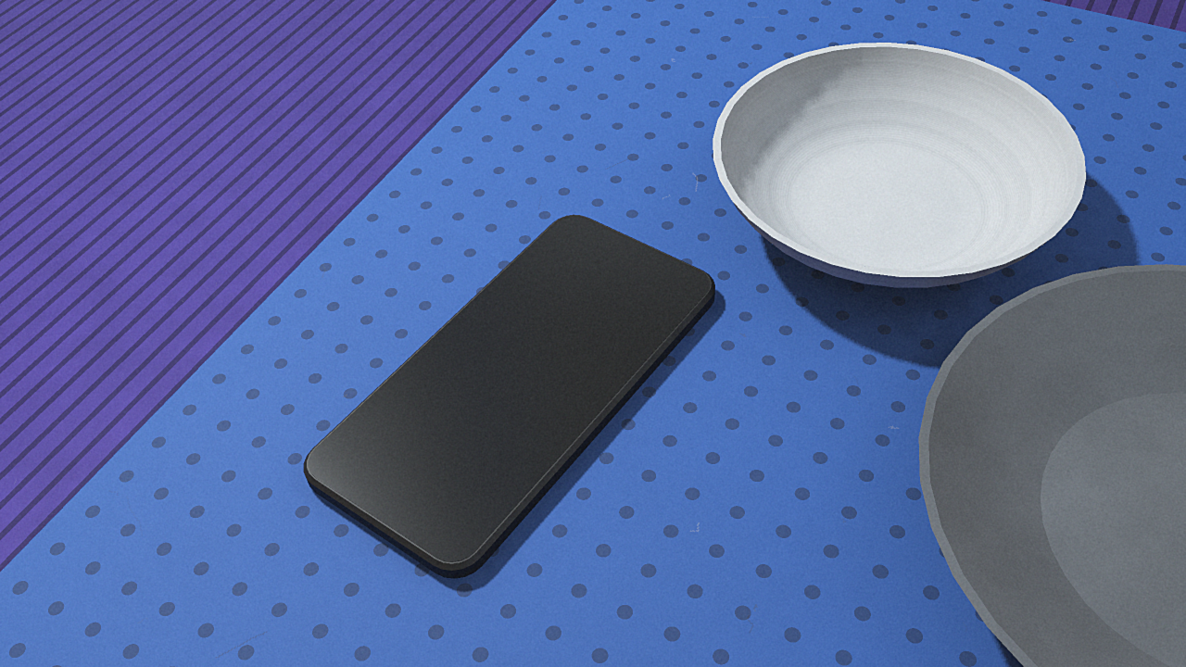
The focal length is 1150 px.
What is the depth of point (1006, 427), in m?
0.38
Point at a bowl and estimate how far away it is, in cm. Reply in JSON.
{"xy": [898, 163], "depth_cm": 47.5}
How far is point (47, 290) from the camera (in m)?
1.34
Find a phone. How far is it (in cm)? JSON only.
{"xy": [508, 394], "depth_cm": 39.9}
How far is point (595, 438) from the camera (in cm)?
39.4
